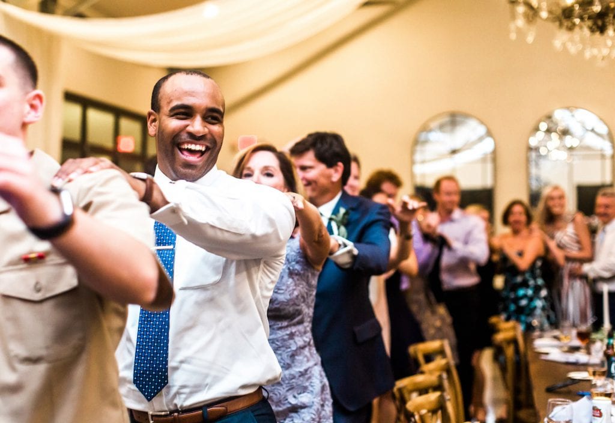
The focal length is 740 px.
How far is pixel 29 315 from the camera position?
1.13 metres

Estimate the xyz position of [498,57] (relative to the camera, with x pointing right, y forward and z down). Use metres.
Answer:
(2.43, 9.37, -1.95)

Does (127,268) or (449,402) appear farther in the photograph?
(449,402)

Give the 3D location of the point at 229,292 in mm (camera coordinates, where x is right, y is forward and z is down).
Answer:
(-177, 1663, 182)

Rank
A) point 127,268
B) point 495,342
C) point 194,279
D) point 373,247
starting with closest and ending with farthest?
point 127,268 < point 194,279 < point 373,247 < point 495,342

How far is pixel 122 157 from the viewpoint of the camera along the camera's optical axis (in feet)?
29.1

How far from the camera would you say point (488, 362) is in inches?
328

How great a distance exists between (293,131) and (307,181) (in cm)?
714

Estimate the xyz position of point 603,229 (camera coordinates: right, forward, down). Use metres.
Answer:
(2.49, 6.19, 0.15)

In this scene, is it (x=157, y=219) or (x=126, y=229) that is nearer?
(x=126, y=229)

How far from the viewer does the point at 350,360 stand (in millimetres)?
2717

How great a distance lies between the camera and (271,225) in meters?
1.53

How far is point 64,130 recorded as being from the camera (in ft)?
25.9

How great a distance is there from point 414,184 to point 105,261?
880 centimetres

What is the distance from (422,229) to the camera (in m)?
5.09

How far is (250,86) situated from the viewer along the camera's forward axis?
33.6 feet

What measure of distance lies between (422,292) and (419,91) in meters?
5.15

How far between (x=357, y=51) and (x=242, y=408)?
8.69 meters

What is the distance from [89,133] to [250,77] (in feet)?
8.95

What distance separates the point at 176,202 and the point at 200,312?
0.40 m

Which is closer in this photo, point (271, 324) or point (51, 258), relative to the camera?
point (51, 258)

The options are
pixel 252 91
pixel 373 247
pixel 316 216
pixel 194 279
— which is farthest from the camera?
pixel 252 91

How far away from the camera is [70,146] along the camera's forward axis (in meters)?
7.95
